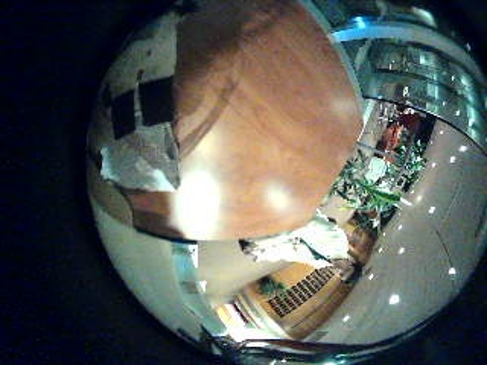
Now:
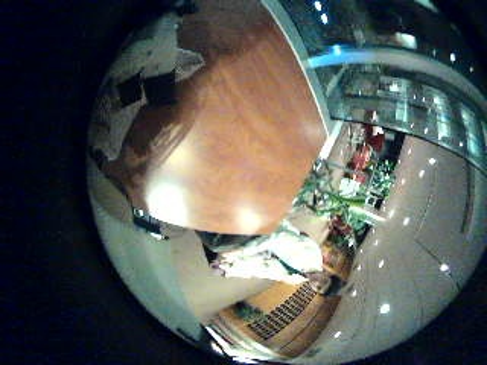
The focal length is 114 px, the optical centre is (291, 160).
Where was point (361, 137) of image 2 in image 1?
[393, 113]
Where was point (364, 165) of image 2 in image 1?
[395, 143]
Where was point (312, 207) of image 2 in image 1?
[342, 194]
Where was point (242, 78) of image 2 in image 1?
[259, 73]
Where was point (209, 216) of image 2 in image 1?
[243, 228]
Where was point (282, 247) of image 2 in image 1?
[311, 235]
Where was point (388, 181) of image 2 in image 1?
[419, 164]
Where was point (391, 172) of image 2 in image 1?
[423, 154]
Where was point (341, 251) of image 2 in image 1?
[365, 231]
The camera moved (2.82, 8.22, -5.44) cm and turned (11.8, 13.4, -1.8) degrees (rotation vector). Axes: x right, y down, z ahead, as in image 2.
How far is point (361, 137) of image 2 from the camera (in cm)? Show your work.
Same point in image 1: (393, 113)
Lens distortion: too large to triangulate
Depth ≈ 414.3 cm
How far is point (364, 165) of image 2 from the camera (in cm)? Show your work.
Same point in image 1: (395, 143)
Lens distortion: too large to triangulate
Depth ≈ 431.4 cm
